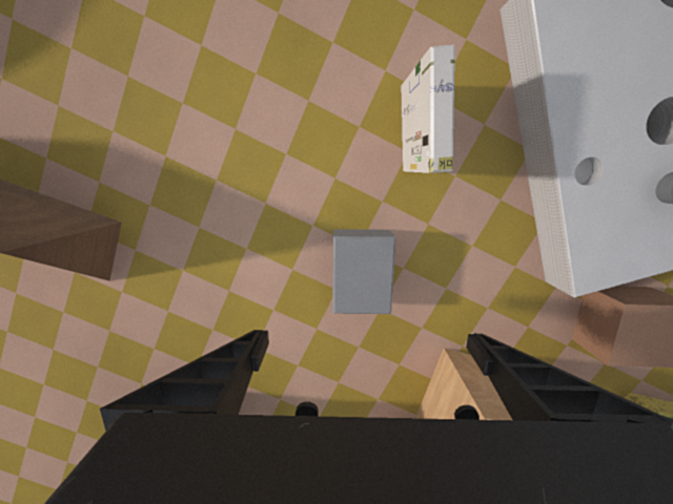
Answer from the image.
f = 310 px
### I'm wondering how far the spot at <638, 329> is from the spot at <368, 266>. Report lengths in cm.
13.3 cm

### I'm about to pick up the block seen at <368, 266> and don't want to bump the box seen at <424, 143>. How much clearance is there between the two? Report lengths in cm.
3.0 cm

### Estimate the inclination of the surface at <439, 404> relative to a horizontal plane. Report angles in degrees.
90°

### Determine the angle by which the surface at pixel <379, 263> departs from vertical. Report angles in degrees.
90°

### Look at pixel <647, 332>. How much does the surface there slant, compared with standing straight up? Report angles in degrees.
90°

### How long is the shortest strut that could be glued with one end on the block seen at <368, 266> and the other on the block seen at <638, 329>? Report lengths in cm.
10.7 cm

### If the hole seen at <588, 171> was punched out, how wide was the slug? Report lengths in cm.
1.2 cm

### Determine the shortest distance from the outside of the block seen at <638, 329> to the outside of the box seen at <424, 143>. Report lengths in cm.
11.2 cm

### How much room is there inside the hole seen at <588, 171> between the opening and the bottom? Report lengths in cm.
0.6 cm

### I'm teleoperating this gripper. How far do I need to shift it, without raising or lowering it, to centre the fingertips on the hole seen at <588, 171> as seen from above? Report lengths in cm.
11.3 cm

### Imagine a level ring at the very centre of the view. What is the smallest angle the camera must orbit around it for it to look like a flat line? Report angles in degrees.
75°

